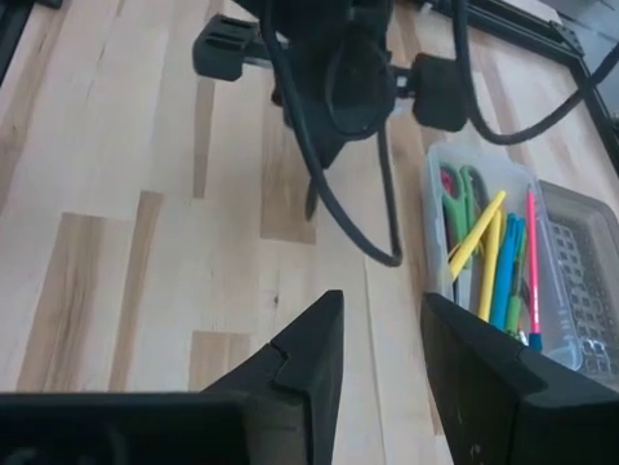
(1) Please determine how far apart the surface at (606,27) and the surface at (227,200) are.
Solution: Just about 414.5 cm.
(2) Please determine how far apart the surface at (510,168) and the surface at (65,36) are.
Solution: Just about 42.1 cm.
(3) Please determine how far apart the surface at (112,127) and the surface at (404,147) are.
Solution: Just about 27.0 cm.
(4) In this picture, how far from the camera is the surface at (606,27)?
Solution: 321.1 cm.
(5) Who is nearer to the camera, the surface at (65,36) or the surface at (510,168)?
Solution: The surface at (65,36) is the nearer one.
